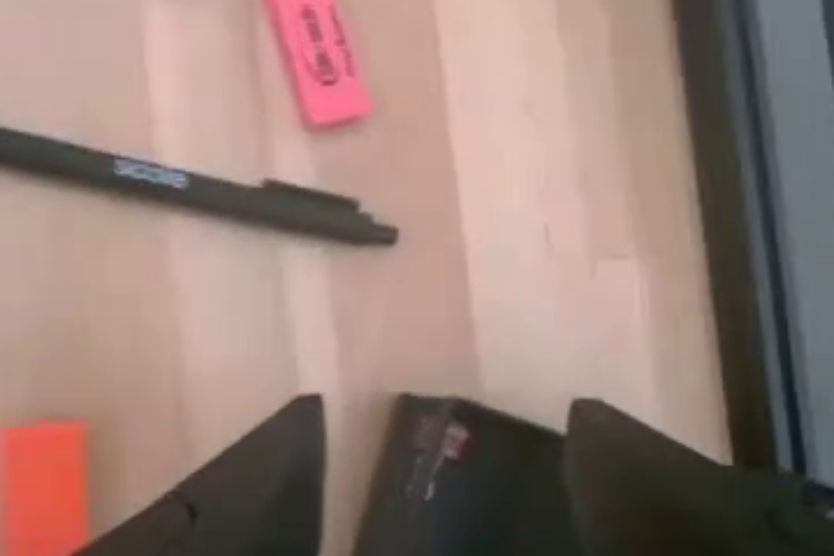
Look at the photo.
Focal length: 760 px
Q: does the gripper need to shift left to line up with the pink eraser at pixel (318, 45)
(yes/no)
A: yes
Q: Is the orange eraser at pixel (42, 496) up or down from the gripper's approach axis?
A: down
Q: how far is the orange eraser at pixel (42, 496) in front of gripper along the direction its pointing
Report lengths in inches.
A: 2.7 in
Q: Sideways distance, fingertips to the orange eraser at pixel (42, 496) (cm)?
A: left 9.4 cm
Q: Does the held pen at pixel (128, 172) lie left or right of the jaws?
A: left
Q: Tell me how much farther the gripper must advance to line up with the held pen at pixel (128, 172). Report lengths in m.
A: 0.105 m
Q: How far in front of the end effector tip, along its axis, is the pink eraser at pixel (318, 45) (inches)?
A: 5.6 in
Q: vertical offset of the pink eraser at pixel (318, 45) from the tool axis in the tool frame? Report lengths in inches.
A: up 2.1 in
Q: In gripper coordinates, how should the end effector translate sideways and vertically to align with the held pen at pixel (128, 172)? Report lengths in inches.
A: left 2.9 in; up 0.9 in
